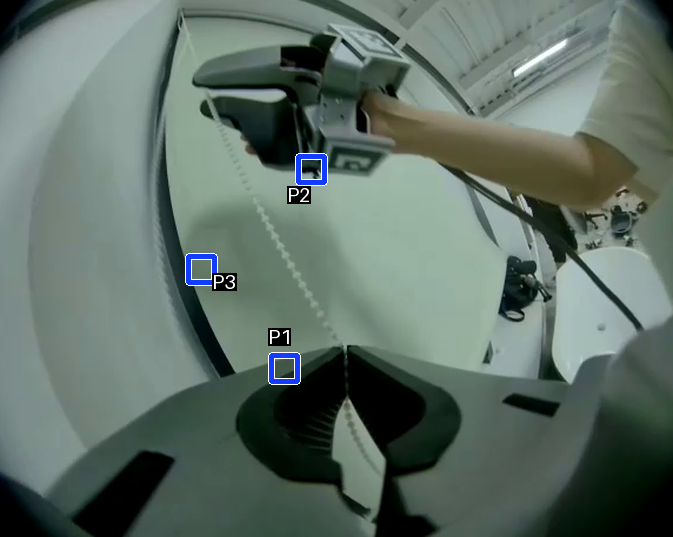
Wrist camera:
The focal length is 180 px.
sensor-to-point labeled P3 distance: 18.3cm
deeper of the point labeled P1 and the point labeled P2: the point labeled P2
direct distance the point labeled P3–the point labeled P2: 17.2cm
